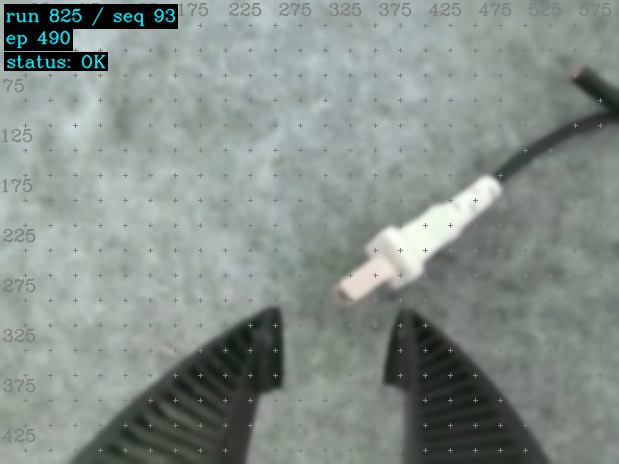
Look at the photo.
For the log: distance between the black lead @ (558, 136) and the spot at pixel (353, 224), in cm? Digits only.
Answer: 6.3
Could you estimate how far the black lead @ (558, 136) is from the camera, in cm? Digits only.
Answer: 15.0
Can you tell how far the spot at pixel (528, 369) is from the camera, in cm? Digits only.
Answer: 15.3
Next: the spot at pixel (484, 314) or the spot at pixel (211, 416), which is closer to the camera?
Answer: spot at pixel (211, 416)
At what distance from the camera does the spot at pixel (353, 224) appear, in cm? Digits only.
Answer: 14.9
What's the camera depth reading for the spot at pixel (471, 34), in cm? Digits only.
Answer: 14.9
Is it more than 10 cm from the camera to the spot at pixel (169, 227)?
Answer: Yes
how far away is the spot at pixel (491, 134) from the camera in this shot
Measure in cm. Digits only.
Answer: 15.0
